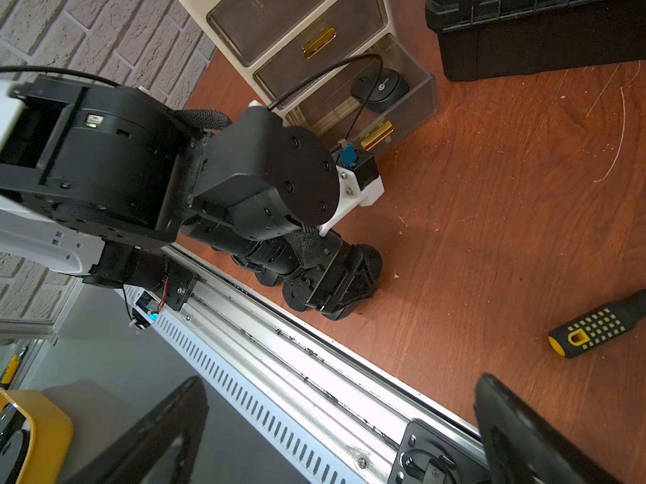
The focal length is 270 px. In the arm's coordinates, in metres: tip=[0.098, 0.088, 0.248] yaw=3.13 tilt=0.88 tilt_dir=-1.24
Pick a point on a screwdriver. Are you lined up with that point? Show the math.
Screwdriver: pixel (605, 322)
Going straight down, the gripper lands at: (428, 360)
Error right in the image ≈ 0.159 m
Error up in the image ≈ 0.035 m
Image right, in the arm's axes = (cos(yaw), sin(yaw)) = (cos(3.13), sin(3.13)) = (-1.000, 0.012)
Image up, in the arm's axes = (-sin(yaw), cos(yaw)) = (-0.012, -1.000)
Move = error right × image right + error up × image up = 0.159 × (-1.000, 0.012) + 0.035 × (-0.012, -1.000) = (-0.159, -0.033) m
New position = tip + move = (0.098, 0.088) + (-0.159, -0.033) = (-0.061, 0.055) m
Distance to move = √((-0.159)² + (-0.033)²) = 0.162 m
Lined up (within 0.02 m)? 0.162 ≥ 0.02, so no
